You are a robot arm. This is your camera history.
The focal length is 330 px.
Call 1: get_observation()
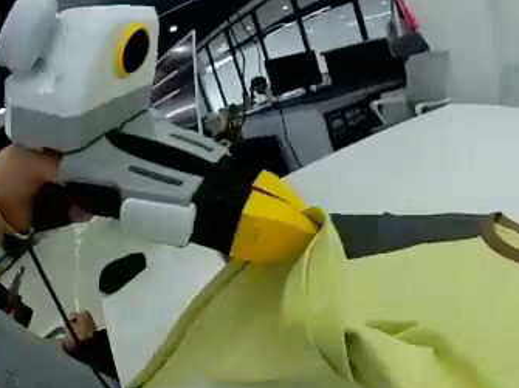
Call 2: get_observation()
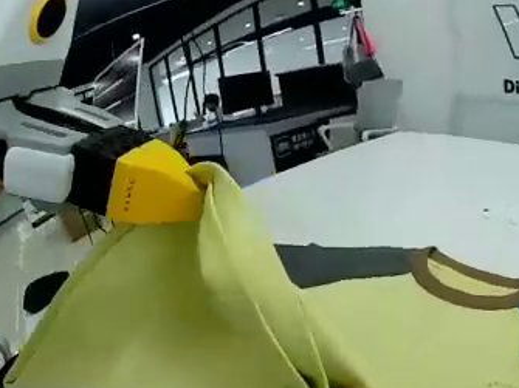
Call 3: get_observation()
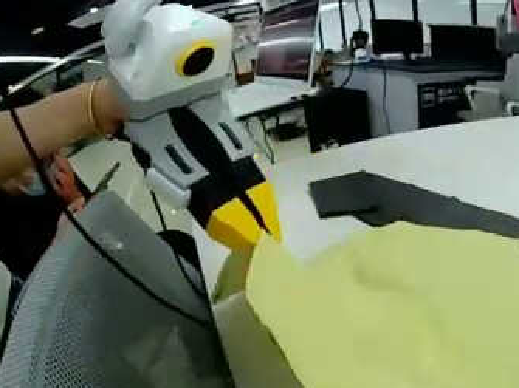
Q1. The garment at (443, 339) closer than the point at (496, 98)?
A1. yes

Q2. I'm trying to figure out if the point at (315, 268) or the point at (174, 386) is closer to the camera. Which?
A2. the point at (174, 386)

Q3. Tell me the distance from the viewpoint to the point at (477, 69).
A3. approx. 2.10 m

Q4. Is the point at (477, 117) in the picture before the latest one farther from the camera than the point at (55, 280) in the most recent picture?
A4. yes

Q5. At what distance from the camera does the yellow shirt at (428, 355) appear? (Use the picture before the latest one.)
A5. approx. 0.19 m

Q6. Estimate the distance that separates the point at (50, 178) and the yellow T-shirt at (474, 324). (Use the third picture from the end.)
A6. approx. 0.29 m

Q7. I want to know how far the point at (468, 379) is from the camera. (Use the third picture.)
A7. approx. 0.19 m

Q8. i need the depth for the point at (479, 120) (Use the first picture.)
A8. approx. 0.72 m

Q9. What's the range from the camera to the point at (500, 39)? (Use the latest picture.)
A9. approx. 1.86 m

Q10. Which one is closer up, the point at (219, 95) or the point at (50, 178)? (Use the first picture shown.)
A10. the point at (50, 178)

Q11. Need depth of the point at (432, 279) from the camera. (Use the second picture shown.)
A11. approx. 0.27 m

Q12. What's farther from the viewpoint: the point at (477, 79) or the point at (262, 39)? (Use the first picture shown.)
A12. the point at (262, 39)

